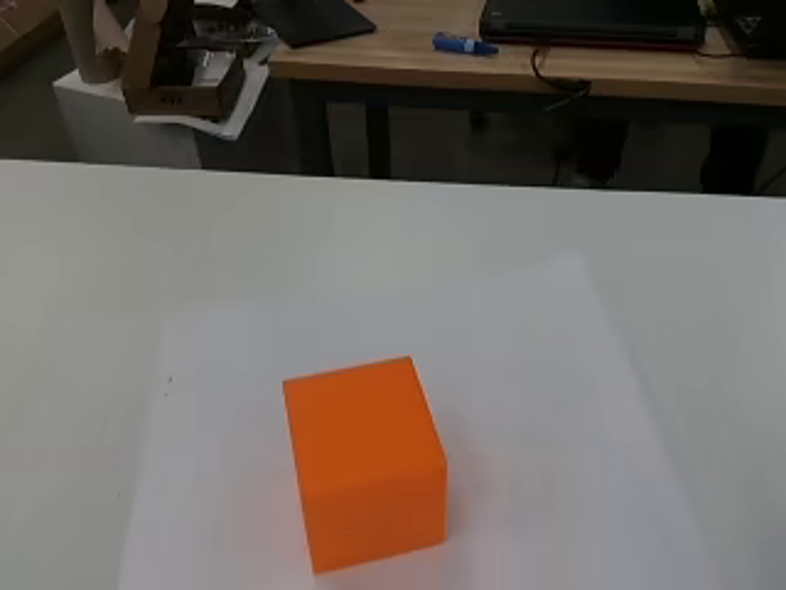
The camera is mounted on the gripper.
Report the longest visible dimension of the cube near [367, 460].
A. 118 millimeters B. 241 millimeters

A

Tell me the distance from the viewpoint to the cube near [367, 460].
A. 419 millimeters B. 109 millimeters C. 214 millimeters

A

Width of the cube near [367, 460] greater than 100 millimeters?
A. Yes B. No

B

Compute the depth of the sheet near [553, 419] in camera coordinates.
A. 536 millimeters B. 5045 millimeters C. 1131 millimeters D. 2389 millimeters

A

